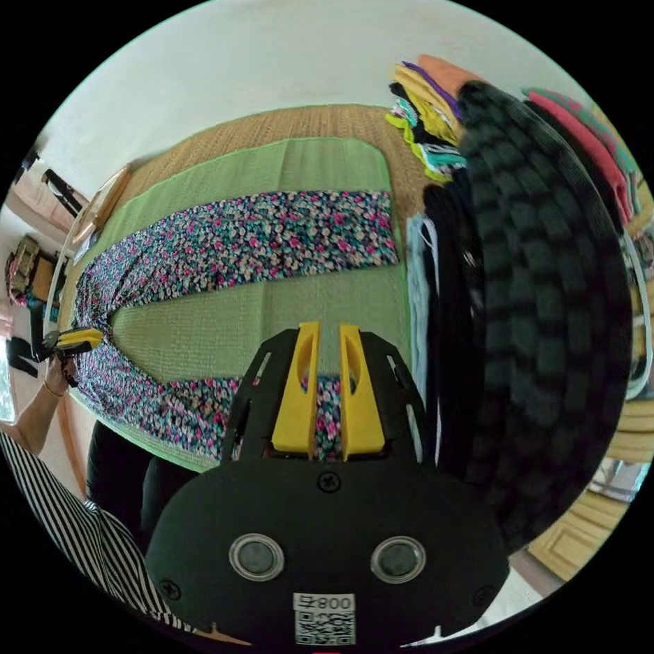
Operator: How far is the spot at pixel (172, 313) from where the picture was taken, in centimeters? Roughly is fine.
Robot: around 29 cm
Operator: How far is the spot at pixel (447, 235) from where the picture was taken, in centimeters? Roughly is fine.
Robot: around 16 cm
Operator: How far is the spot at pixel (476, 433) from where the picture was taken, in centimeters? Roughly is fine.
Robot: around 10 cm
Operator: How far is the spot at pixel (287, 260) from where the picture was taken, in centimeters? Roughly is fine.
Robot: around 28 cm
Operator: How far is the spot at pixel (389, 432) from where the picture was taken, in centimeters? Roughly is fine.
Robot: around 6 cm
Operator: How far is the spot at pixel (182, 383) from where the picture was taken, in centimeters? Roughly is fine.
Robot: around 26 cm
